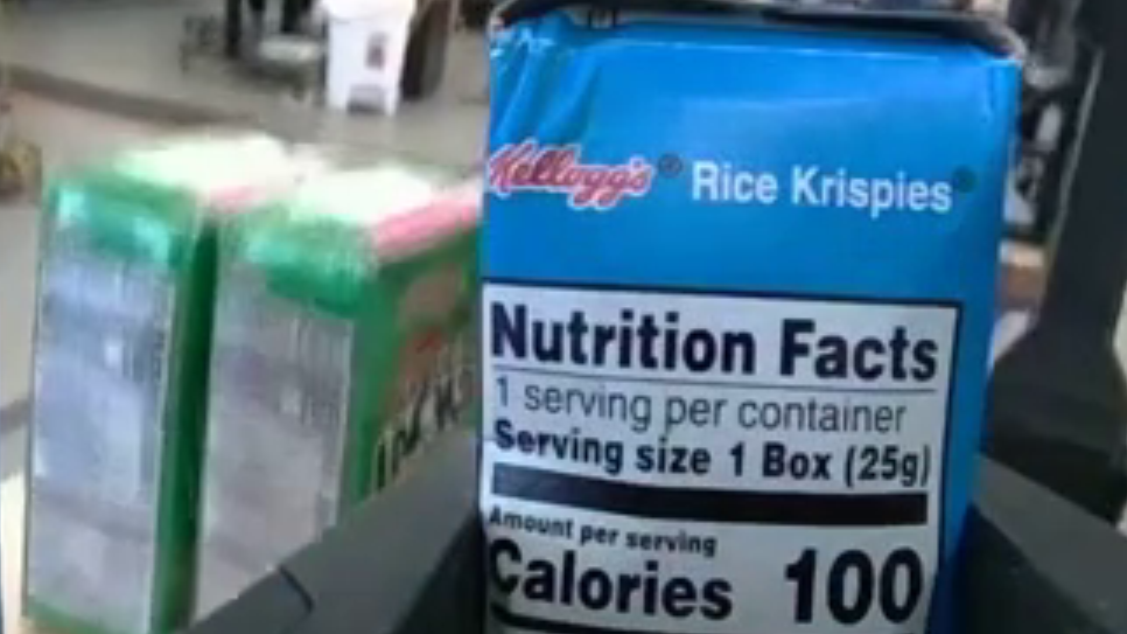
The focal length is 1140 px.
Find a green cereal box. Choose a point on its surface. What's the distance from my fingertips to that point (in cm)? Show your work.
Where the fingertips would meet: pixel (714, 485), depth ≈ 11.0 cm
Green cereal box: pixel (138, 218), depth ≈ 25.3 cm
Ahead = object depth - fingertip depth = 25.3 - 11.0 = 14.3 cm
Right of the fingertips ≈ -11.5 cm
Down from the fingertips ≈ -3.4 cm
Total distance = sqrt(ahead^2 + right^2 + down^2) = sqrt(14.3^2 + (-11.5)^2 + (-3.4)^2) = 18.7 cm
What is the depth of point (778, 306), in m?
0.08
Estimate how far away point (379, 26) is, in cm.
561.2
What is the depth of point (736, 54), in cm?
8.1
